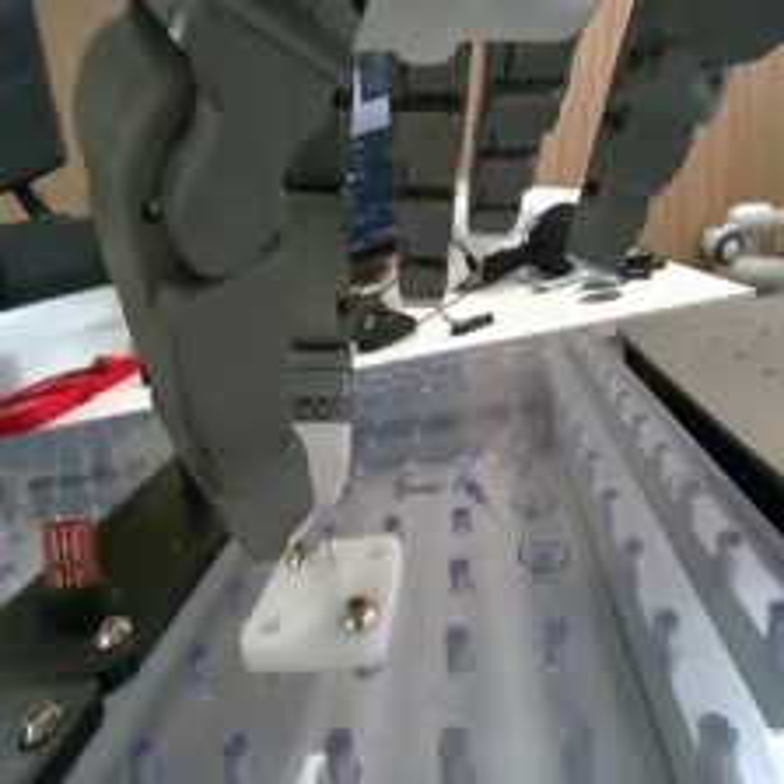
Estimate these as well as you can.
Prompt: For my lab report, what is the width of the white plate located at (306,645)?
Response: Approximately 4.1 cm.

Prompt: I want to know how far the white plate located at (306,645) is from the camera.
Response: Approximately 12.1 cm.

